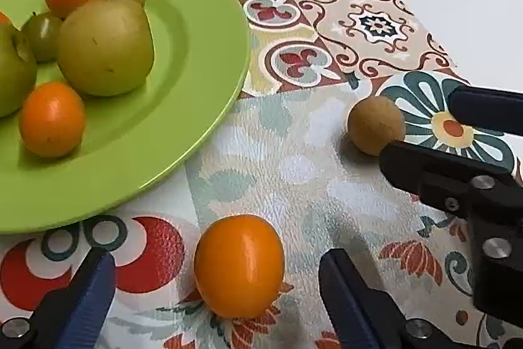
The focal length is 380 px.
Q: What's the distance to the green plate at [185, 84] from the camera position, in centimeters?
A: 17.9 centimeters.
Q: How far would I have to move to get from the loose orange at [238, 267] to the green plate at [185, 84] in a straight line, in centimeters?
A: I get 9.6 centimeters.
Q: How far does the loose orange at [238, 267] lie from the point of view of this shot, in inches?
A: Approximately 4.7 inches.
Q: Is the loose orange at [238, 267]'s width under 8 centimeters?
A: Yes
